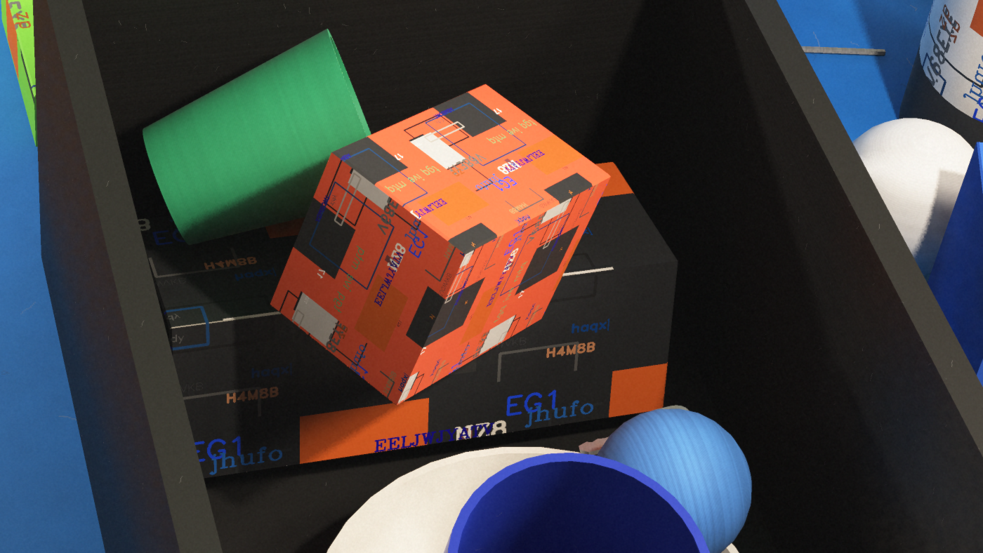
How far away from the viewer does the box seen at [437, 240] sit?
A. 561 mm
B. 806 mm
B.

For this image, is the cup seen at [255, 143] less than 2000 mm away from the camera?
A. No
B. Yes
B.

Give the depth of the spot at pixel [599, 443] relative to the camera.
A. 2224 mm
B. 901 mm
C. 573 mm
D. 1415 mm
B.

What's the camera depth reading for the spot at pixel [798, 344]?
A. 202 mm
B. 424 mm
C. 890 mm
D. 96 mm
C.

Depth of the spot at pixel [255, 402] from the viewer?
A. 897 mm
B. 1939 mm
A.

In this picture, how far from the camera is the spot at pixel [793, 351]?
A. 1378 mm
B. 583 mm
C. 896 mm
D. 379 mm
C.

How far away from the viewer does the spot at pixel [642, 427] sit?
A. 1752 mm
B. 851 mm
B.

